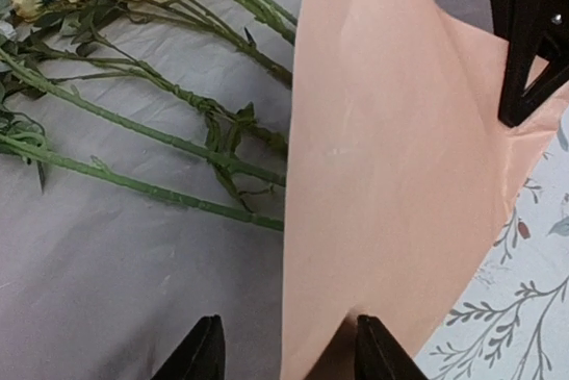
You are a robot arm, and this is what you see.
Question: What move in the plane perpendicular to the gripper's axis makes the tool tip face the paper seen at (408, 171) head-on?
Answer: 1.5in to the right / 1.3in up

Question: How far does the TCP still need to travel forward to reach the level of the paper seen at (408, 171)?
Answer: 1.5in

